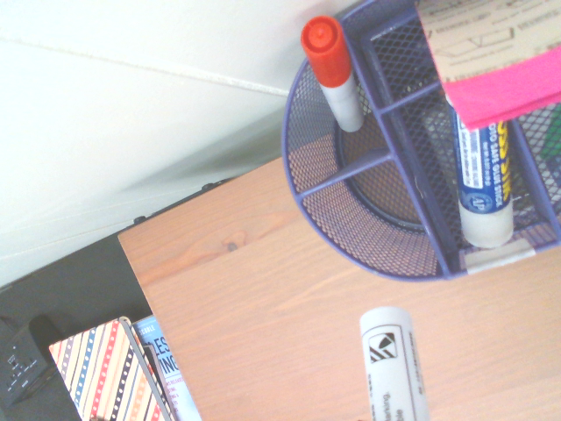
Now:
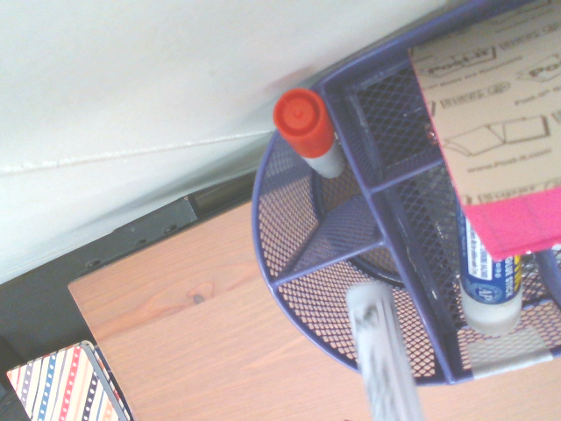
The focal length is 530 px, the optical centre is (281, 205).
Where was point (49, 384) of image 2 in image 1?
[88, 358]
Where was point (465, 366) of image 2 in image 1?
[461, 268]
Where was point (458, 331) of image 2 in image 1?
[460, 251]
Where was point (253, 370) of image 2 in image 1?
[280, 312]
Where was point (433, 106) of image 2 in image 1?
[430, 33]
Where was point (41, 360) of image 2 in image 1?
[81, 334]
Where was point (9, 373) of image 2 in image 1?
[51, 347]
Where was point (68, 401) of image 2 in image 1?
[105, 374]
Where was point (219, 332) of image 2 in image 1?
[250, 277]
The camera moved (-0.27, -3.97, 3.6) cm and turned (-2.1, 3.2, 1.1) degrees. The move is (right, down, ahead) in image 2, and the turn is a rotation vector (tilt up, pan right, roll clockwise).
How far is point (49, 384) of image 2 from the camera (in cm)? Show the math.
Same point in image 1: (88, 358)
Lens distortion: small
With the camera's turn undone = (88, 358) rotated by (2.1, -3.2, -1.1) degrees = (59, 344)
Parallax in y = 344 - 384 = -40 px
Pixels from centre = 344 - 205 = 139 px
Depth = (focal length · move down - pixels from centre · move ahead) / parallax = (530 · (-3.97) - 139 · 3.6) / (-40) = (-2104.1 - 500.4) / (-40) = -2604.5 / (-40) = 65.1 cm
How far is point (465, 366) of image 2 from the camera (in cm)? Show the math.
Same point in image 1: (461, 268)
Lens distortion: small
With the camera's turn undone = (461, 268) rotated by (2.1, -3.2, -1.1) degrees = (429, 244)
Parallax in y = 244 - 366 = -122 px
Pixels from centre = 244 - 205 = 39 px
Depth = (focal length · move down - pixels from centre · move ahead) / parallax = (530 · (-3.97) - 39 · 3.6) / (-122) = (-2104.1 - 140.4) / (-122) = -2244.5 / (-122) = 18.4 cm
